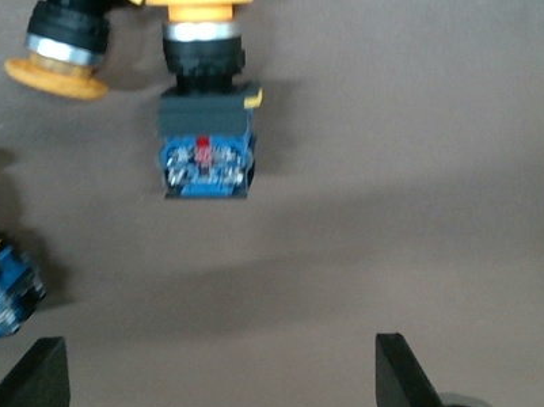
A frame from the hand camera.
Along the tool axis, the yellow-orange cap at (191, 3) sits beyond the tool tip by 1.2 inches.
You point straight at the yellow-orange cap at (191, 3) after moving 0.4 inches to the left and 4.3 inches up.
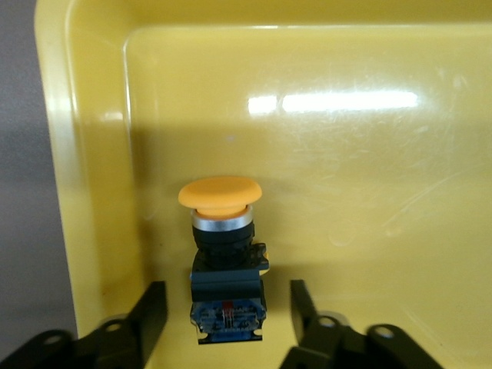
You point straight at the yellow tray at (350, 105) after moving 2.5 inches to the right and 4.0 inches up.
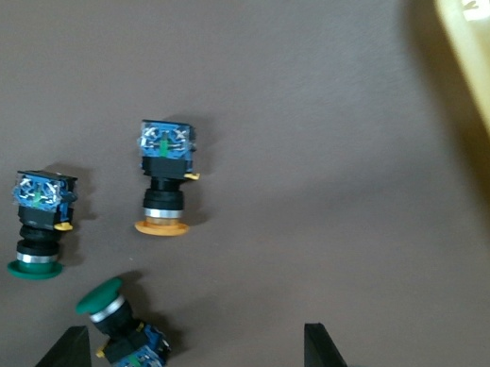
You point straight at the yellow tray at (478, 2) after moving 7.2 inches to the right and 7.1 inches up.
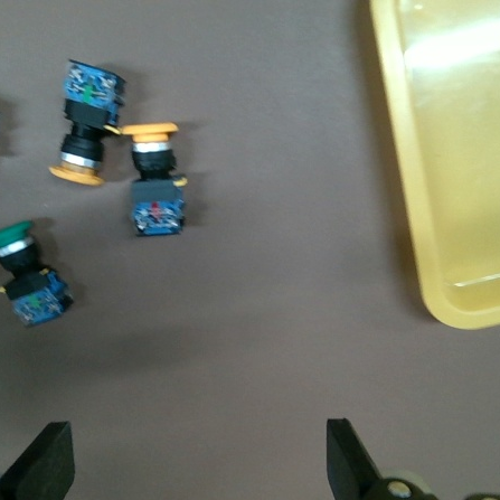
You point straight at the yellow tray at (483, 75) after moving 7.4 inches to the right and 7.0 inches up.
